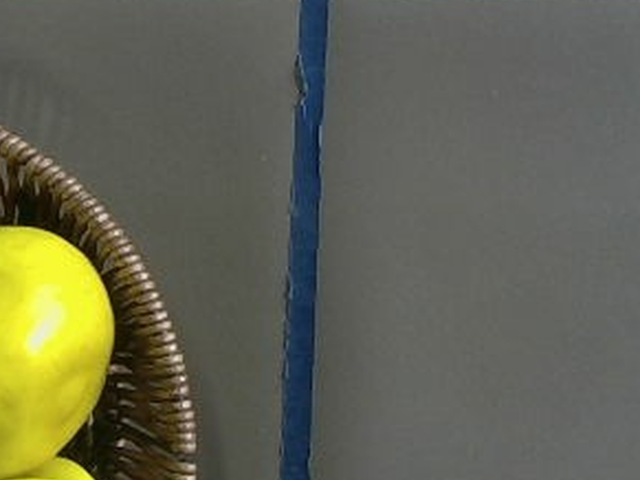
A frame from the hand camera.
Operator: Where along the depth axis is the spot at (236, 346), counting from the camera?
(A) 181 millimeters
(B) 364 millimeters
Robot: (B) 364 millimeters
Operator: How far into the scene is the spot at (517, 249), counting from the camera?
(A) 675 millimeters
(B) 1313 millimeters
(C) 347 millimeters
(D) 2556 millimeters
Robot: (C) 347 millimeters
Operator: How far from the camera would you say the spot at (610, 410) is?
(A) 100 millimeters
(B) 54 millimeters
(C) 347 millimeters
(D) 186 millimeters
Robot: (C) 347 millimeters
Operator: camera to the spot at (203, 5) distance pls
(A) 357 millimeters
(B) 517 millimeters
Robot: (A) 357 millimeters
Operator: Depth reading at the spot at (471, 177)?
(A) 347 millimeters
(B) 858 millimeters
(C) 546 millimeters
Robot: (A) 347 millimeters
